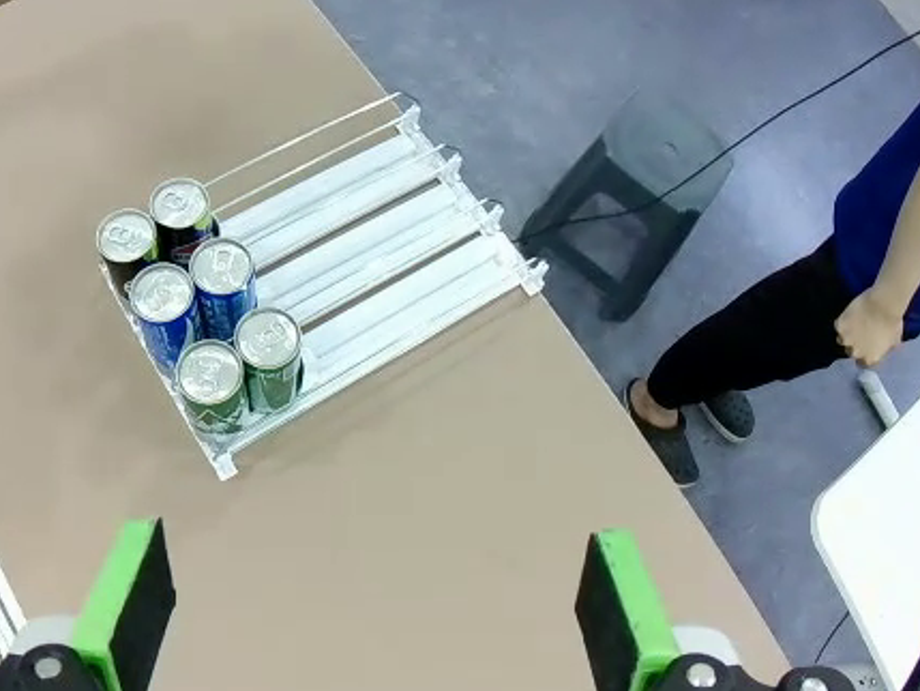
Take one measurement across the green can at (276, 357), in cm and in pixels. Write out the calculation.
Physical span ~ 4.3 cm
Edges: (244, 365), (299, 352)
Span in pixels = sqrt((299 - 244)**2 + (365 - 352)**2) = 57 px
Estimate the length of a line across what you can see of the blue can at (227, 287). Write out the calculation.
Physical span ~ 4.4 cm
Edges: (199, 294), (253, 281)
Span in pixels = sqrt((253 - 199)**2 + (294 - 281)**2) = 56 px
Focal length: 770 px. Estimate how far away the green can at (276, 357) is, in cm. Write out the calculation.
Distance from the camera = focal length * physical span / span in pixels = 770 * 4.3 / 57 = 58.1 cm
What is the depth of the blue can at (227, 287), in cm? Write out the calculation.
Distance from the camera = focal length * physical span / span in pixels = 770 * 4.4 / 56 = 60.5 cm
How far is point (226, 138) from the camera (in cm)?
82.5
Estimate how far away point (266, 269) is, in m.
0.763
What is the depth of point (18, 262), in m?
0.747
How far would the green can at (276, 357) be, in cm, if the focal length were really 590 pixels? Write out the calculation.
Distance from the camera = focal length * physical span / span in pixels = 590 * 4.3 / 57 = 44.5 cm
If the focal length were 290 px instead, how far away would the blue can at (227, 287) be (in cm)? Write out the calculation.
Distance from the camera = focal length * physical span / span in pixels = 290 * 4.4 / 56 = 22.8 cm
